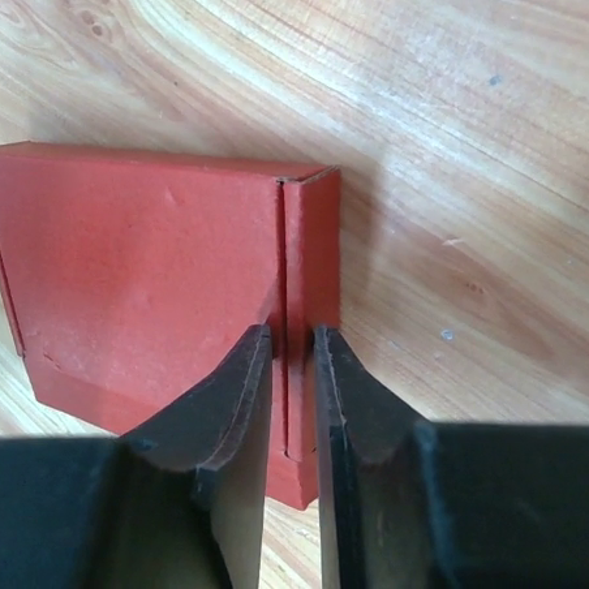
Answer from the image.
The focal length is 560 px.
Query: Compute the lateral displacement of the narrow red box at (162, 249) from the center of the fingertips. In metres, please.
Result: It's 0.031 m to the left.
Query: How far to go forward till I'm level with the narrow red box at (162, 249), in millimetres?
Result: Approximately 24 mm.
